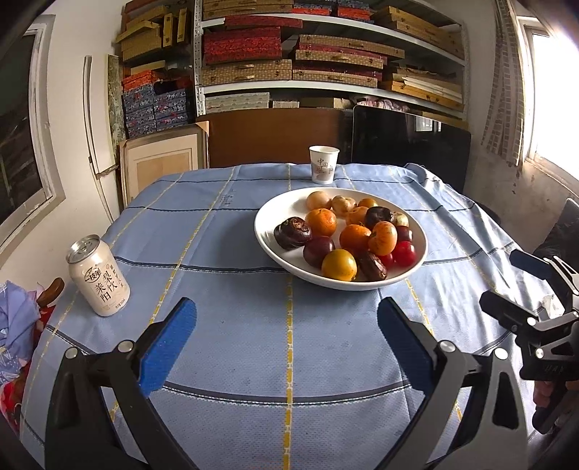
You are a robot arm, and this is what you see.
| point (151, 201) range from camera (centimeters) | 45.0 |
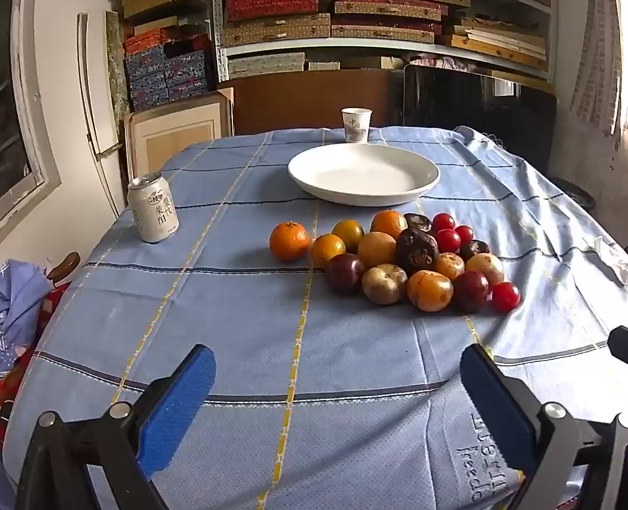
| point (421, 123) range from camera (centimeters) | 133.9 |
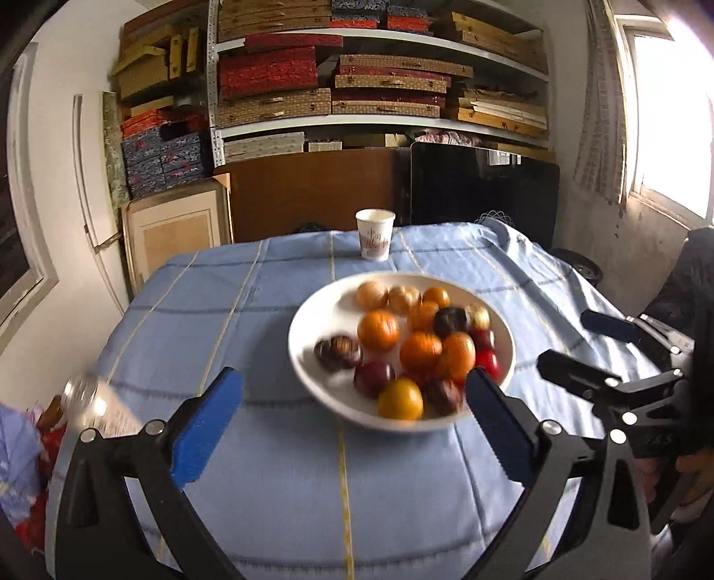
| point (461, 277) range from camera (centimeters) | 46.4 |
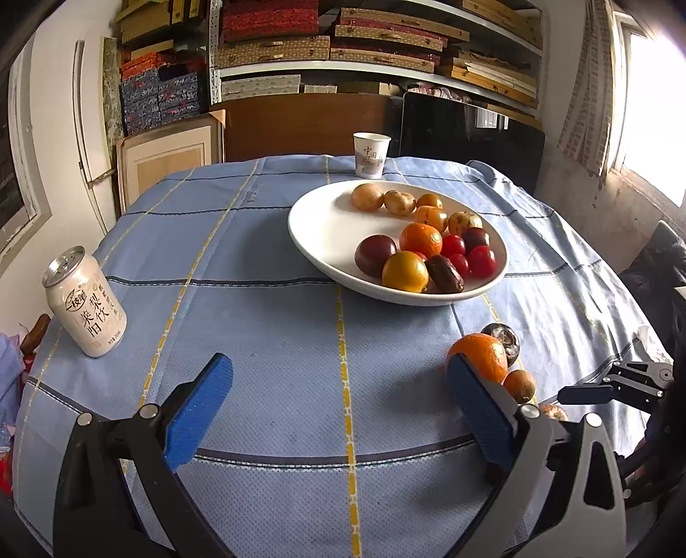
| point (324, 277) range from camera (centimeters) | 26.4 |
